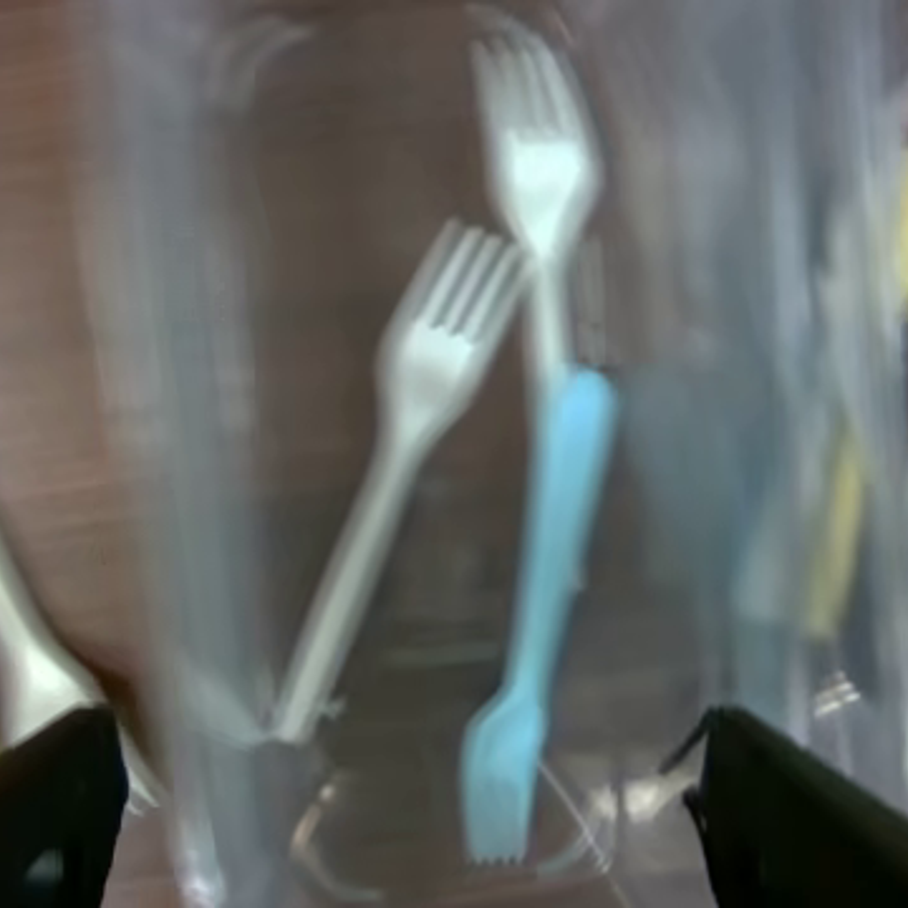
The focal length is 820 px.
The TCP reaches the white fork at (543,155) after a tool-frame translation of 3.8 cm to the right, 4.5 cm up and 19.2 cm forward.
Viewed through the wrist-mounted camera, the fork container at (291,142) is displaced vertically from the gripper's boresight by 4.9 cm up.
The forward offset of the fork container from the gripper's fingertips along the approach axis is 18.4 cm.
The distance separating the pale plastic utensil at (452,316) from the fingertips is 17.3 cm.
